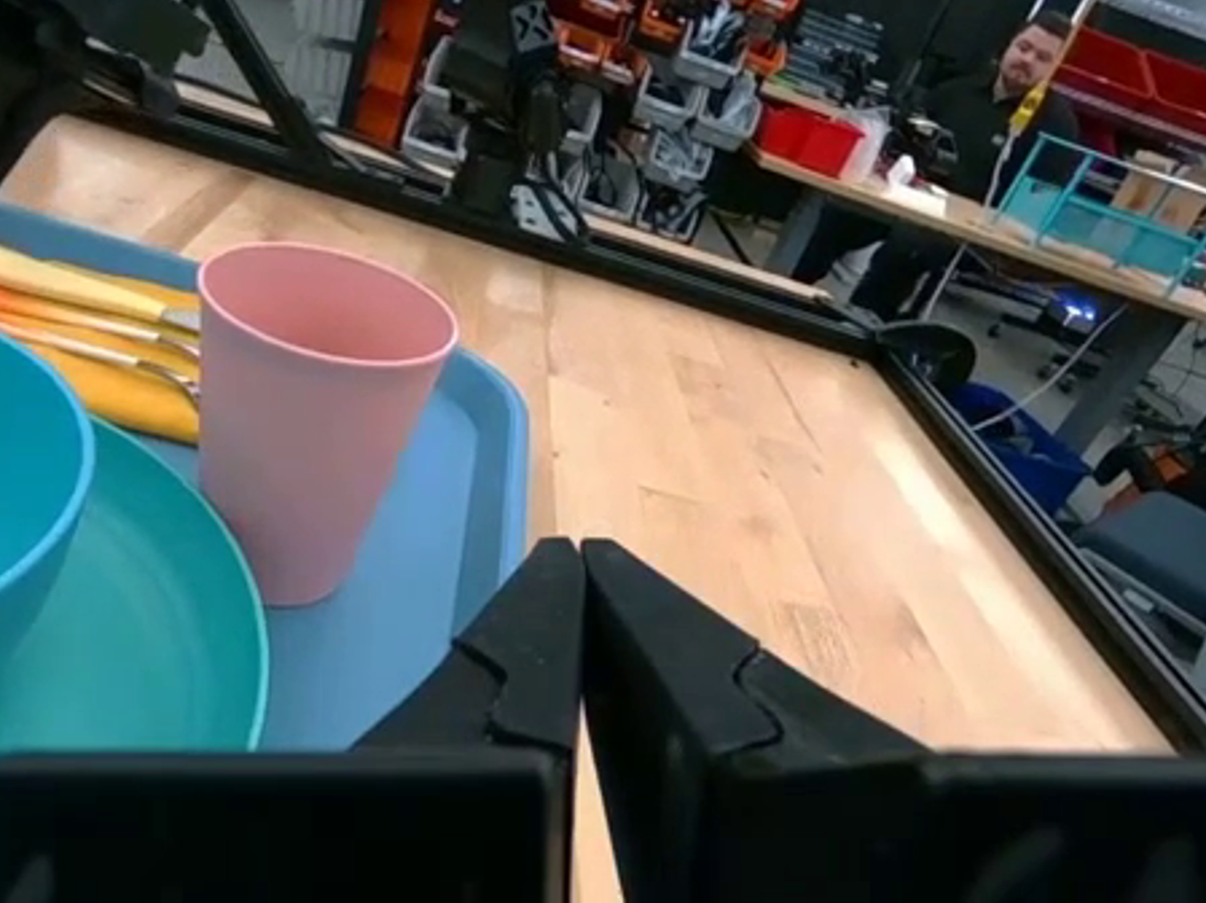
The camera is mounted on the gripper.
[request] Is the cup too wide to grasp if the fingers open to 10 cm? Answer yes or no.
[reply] no
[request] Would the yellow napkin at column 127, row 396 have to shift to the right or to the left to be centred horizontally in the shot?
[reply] right
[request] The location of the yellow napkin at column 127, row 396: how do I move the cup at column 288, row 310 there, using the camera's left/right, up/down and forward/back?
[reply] left by 7.8 cm, down by 2.8 cm and forward by 5.3 cm
